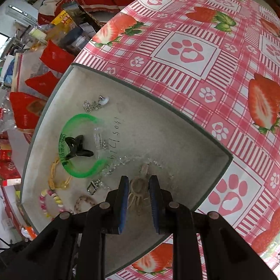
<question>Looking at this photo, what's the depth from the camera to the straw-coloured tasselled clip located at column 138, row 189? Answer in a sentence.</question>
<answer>The camera sees the straw-coloured tasselled clip located at column 138, row 189 at a depth of 0.127m.</answer>
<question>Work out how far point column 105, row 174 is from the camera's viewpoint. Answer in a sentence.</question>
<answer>Point column 105, row 174 lies at roughly 0.142m from the camera.</answer>
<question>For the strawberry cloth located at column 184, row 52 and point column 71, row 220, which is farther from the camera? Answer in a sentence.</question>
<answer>Comparing how far the strawberry cloth located at column 184, row 52 and point column 71, row 220 are from the camera, the farther is the strawberry cloth located at column 184, row 52.</answer>
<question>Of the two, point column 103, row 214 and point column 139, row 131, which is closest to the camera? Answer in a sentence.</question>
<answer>Point column 103, row 214 and point column 139, row 131 differ in depth, and the closer of them is point column 103, row 214.</answer>
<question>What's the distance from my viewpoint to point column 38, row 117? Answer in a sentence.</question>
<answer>From where the picture was taken, point column 38, row 117 is about 0.339m away.</answer>
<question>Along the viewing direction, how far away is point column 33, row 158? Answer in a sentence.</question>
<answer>From the look of it, point column 33, row 158 is 0.168m from the camera.</answer>
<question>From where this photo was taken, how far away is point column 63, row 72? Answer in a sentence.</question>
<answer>The camera's distance to point column 63, row 72 comes out to 0.294m.</answer>
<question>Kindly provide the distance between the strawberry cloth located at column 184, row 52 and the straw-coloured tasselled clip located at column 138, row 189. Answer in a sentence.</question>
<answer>A string stretched from the strawberry cloth located at column 184, row 52 to the straw-coloured tasselled clip located at column 138, row 189 would measure 0.175m.</answer>
